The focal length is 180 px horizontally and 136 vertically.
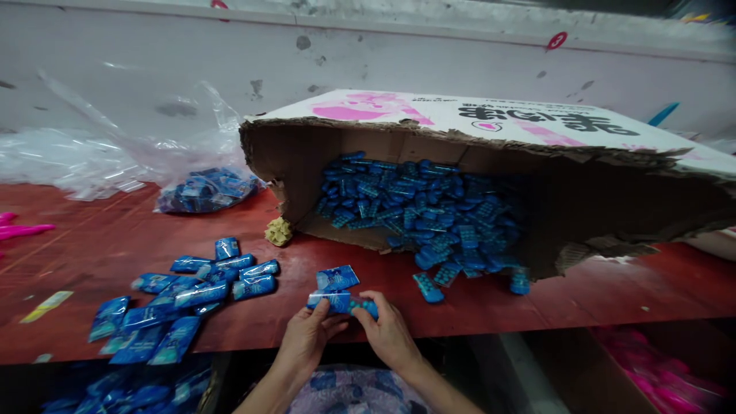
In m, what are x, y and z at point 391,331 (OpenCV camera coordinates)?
(0.040, 0.225, 0.242)

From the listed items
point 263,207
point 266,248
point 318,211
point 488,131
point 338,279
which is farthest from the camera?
point 263,207

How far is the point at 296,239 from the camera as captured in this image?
0.460 meters

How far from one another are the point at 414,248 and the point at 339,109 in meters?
0.401

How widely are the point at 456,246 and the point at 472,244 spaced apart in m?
0.046

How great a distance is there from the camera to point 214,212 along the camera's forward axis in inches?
20.87

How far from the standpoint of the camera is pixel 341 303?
290 mm

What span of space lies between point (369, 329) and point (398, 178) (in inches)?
15.89

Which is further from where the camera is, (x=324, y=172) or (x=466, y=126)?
(x=324, y=172)

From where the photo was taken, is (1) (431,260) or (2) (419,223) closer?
(1) (431,260)

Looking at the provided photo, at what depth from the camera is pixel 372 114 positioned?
24.6 cm

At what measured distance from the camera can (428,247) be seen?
410 mm

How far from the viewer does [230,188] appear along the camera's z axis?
1.641 feet

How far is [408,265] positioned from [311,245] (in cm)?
24.1

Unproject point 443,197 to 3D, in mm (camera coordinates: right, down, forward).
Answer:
(222, -34, 493)

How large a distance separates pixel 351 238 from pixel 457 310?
0.287 m

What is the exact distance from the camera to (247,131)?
0.230 meters

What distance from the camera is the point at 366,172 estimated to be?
0.523 meters

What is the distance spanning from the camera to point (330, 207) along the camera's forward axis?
0.525m

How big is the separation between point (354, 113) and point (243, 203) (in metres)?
0.523

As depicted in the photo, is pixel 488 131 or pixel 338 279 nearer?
pixel 488 131

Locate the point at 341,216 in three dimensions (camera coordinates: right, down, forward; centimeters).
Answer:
(-5.9, 3.7, 49.8)

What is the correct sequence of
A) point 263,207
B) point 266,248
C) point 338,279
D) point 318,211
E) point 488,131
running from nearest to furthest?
point 488,131 → point 338,279 → point 266,248 → point 318,211 → point 263,207
